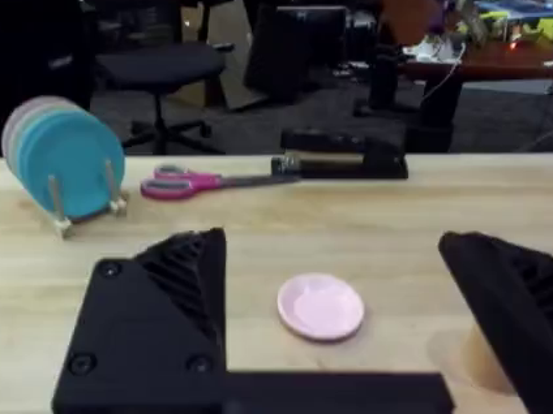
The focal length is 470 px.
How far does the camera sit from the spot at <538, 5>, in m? 1.894
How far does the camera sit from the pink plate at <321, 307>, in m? 0.452
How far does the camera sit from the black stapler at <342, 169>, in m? 0.655
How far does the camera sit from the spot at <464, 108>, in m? 3.141
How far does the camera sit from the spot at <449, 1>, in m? 2.067
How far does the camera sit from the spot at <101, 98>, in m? 3.058
